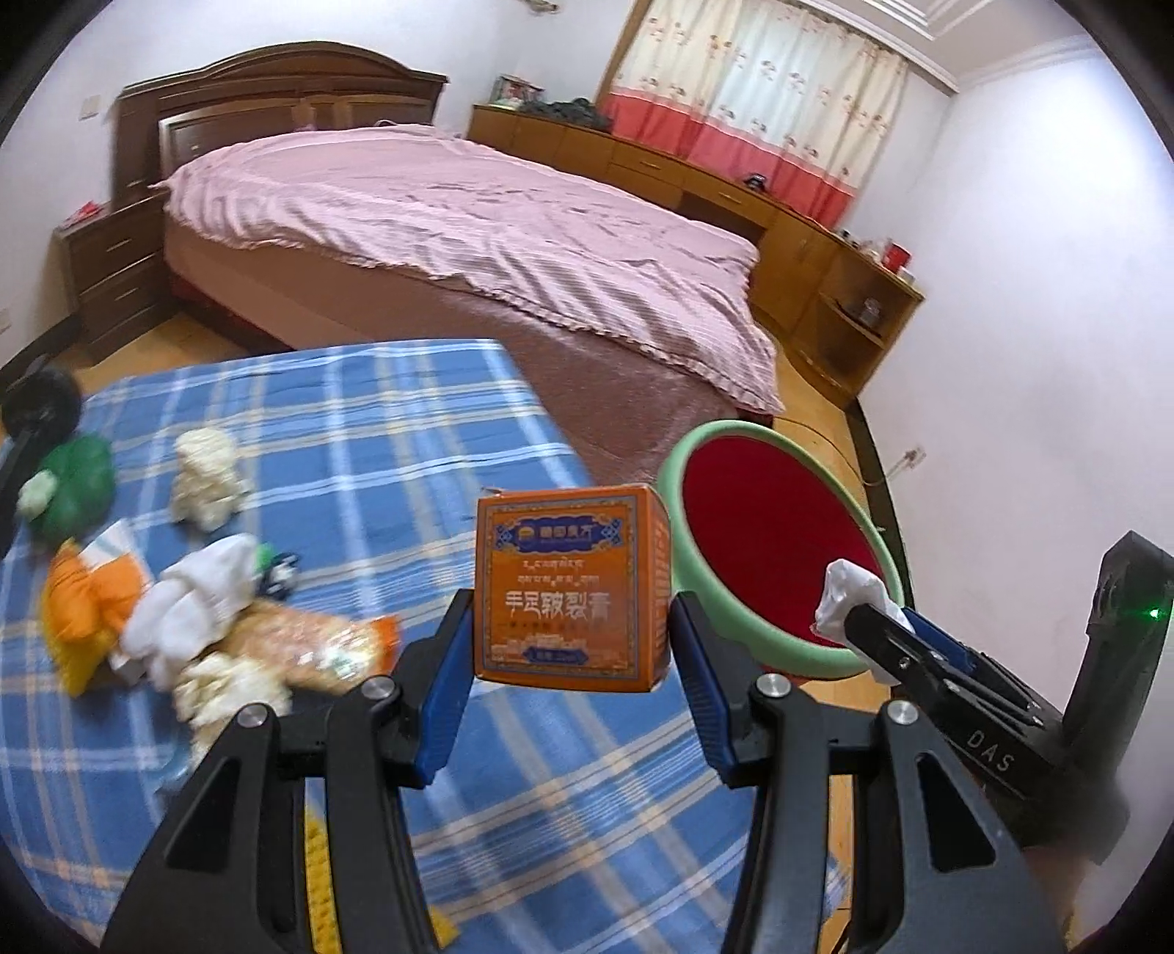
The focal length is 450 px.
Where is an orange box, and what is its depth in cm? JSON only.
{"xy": [572, 568], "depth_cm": 9.9}
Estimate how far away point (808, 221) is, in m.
2.177
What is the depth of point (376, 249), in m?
0.766
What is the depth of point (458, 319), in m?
0.770
